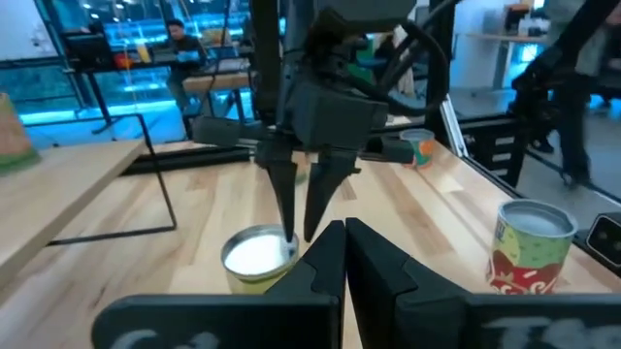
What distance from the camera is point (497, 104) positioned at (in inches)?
141.36

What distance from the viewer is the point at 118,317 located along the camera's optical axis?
0.036 metres

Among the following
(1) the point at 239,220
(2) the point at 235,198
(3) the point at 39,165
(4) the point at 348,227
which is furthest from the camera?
(2) the point at 235,198

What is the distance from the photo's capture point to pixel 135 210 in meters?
0.543

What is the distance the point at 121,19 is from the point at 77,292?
3969 millimetres

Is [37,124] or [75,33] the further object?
[37,124]

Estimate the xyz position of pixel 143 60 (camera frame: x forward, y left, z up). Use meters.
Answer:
(3.496, 1.914, 1.319)

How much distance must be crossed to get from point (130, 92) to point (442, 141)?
390.3 cm

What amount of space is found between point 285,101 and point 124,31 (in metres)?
4.078

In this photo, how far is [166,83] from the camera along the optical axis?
3.595 meters

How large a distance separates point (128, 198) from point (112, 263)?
20.0 cm

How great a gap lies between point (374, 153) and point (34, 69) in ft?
15.212

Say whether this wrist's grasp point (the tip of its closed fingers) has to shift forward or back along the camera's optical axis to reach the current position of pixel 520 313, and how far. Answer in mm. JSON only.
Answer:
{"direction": "back", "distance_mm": 74}

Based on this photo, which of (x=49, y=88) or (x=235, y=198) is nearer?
(x=235, y=198)

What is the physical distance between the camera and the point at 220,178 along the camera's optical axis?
0.633 m

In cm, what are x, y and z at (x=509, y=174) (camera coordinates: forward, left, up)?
(78.3, -49.2, 1.0)

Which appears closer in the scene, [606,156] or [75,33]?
[606,156]

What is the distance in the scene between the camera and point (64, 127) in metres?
3.721

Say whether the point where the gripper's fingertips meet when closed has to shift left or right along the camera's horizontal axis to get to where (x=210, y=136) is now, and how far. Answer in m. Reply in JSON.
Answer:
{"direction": "left", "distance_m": 0.087}

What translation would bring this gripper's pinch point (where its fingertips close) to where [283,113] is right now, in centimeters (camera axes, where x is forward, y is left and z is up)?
(14.2, 3.4, 7.0)

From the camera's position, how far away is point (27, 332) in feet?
1.090

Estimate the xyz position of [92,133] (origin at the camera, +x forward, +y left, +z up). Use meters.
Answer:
(3.485, 2.475, 0.502)

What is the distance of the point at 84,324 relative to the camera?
1.099 feet

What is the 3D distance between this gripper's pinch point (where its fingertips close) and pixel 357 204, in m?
0.405

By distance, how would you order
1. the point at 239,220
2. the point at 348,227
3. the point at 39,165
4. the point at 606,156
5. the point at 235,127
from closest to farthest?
the point at 348,227 → the point at 235,127 → the point at 39,165 → the point at 239,220 → the point at 606,156

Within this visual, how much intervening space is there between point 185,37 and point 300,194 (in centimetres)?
362.6

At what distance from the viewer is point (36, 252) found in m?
0.225
